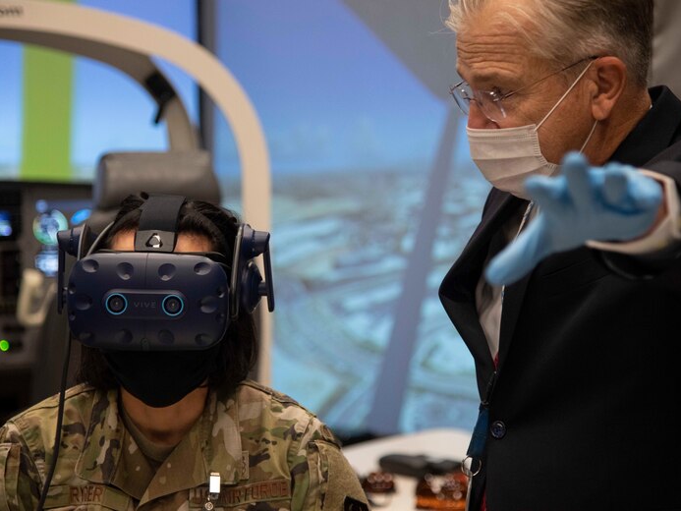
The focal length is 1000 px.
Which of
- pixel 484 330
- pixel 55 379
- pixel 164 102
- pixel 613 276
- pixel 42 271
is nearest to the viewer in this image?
pixel 613 276

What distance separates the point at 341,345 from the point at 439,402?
77 centimetres

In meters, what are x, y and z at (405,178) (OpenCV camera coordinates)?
(0.34, -0.40, 5.26)

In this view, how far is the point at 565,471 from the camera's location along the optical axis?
1.49m

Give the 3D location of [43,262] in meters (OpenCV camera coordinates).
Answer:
(-1.28, 0.03, 4.34)

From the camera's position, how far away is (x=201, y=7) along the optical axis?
647 centimetres

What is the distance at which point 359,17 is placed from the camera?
5.35 m

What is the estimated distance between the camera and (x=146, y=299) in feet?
4.90

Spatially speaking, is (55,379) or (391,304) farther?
(391,304)

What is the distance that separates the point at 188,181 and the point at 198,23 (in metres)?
4.18

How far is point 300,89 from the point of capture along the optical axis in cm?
581

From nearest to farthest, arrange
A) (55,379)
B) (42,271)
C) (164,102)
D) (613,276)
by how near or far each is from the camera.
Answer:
(613,276) < (55,379) < (164,102) < (42,271)

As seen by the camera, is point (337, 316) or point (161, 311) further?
point (337, 316)

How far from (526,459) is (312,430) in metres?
0.45

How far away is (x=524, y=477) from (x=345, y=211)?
164 inches

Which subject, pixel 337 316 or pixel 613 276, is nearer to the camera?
pixel 613 276

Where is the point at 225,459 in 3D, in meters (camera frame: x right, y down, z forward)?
(-0.20, 0.36, 1.77)

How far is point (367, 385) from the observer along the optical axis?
18.1ft

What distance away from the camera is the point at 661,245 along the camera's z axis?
1.07 m

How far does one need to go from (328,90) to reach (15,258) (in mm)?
2092

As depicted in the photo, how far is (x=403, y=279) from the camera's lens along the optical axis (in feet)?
17.4

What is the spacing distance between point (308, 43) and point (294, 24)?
178 millimetres

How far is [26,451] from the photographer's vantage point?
173cm
